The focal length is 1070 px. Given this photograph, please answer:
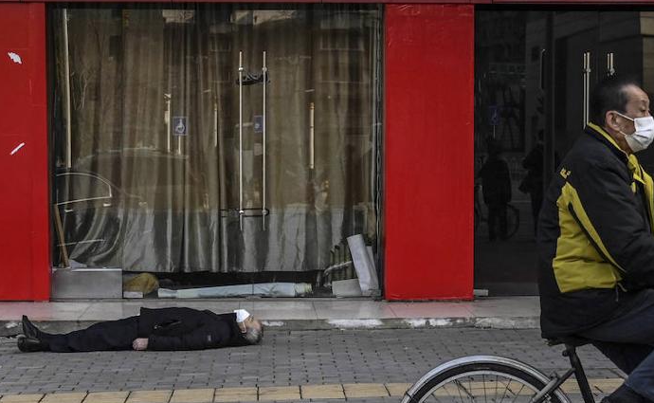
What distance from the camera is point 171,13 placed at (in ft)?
38.5

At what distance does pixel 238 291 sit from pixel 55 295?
1.97m

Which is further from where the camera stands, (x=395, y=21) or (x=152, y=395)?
(x=395, y=21)

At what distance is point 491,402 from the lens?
14.5ft

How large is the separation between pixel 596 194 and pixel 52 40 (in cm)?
850

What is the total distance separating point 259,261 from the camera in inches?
475

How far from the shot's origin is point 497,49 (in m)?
11.8

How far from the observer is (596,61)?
1183 cm

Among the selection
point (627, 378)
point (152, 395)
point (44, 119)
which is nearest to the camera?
point (627, 378)

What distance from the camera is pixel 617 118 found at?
176 inches

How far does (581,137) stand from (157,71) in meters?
8.06

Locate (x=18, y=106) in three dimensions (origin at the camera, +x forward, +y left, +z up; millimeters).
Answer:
(11340, 3242, 1000)

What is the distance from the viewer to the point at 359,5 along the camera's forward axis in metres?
11.7

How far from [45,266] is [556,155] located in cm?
570

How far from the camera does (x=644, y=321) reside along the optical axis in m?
4.31

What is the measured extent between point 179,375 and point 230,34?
475 centimetres

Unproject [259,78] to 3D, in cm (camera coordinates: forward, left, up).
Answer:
(1192, 75, 137)

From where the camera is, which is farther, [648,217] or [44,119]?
[44,119]

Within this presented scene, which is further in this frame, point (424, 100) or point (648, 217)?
point (424, 100)

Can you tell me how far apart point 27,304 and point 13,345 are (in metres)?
1.38

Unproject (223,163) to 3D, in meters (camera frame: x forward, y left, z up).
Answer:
(12.00, 1.16, 0.43)

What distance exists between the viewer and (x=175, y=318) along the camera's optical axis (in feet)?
31.0

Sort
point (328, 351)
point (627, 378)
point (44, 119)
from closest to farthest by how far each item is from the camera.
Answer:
point (627, 378) → point (328, 351) → point (44, 119)
